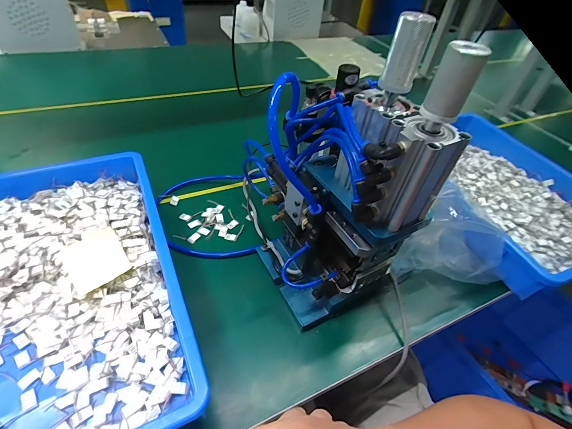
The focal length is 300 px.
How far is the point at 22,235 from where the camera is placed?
420 millimetres

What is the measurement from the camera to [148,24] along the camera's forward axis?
1315mm

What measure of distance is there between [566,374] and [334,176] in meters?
1.082

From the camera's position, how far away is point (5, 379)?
0.336m

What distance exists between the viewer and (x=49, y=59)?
1020 millimetres

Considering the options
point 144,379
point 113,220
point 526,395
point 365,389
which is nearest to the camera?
point 144,379

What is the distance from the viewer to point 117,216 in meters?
0.462

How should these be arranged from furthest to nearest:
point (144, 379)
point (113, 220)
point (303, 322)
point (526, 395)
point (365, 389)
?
1. point (526, 395)
2. point (365, 389)
3. point (113, 220)
4. point (303, 322)
5. point (144, 379)

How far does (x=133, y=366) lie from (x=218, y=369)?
0.098 m

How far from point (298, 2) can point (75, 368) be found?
4.589 feet

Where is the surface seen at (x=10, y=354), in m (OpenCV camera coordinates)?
(-0.323, 0.165, 0.353)

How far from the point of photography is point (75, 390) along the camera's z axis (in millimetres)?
332

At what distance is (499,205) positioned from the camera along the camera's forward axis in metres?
0.586

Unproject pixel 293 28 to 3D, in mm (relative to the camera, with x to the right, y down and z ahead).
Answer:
(33, -806, 1314)

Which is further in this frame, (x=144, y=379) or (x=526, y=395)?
(x=526, y=395)

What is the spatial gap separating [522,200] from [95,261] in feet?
2.552

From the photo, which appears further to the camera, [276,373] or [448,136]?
[276,373]

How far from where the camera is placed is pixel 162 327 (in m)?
0.386

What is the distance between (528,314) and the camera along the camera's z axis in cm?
88.9

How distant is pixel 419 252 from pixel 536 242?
0.227 metres

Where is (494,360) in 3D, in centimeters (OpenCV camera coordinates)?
(61.7, 43.4, 89.2)

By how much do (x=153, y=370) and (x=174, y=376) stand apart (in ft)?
0.087

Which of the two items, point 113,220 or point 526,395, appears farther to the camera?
point 526,395
